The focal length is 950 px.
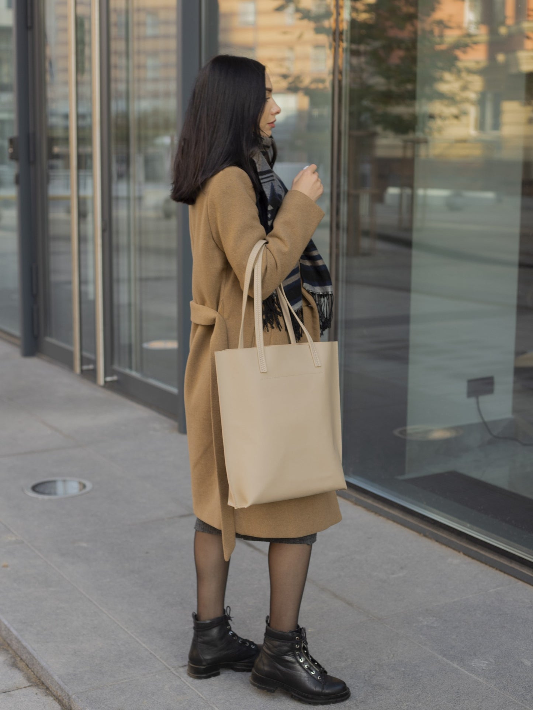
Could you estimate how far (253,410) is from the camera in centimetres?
249

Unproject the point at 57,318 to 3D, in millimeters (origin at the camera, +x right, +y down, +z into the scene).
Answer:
(-1719, -300, 7766)

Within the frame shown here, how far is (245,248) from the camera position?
98.3 inches

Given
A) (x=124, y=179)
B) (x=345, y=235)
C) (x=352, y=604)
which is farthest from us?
(x=124, y=179)

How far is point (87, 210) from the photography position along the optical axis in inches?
281

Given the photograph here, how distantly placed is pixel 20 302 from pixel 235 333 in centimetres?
567

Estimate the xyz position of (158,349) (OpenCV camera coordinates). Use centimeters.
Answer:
(-72, -3, 634)

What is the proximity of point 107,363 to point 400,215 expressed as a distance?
309 cm

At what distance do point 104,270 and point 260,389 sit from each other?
4431 mm

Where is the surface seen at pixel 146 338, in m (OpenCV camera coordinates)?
(-0.82, -0.12, 6.45)

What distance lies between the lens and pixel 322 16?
15.3 feet

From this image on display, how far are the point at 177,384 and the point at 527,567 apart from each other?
2.89m

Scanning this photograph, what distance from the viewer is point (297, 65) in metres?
4.83

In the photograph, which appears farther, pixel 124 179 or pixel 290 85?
pixel 124 179

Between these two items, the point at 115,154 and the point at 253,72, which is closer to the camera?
the point at 253,72

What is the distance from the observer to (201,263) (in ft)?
8.73

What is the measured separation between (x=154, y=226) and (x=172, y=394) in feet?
3.67

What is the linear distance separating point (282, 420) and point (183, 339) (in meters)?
3.27

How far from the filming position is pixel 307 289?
2725 mm

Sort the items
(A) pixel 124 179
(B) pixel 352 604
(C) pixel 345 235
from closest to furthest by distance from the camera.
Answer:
1. (B) pixel 352 604
2. (C) pixel 345 235
3. (A) pixel 124 179

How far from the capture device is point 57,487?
4.81 m

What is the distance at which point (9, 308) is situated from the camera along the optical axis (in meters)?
8.85

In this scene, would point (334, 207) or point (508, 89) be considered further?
point (334, 207)
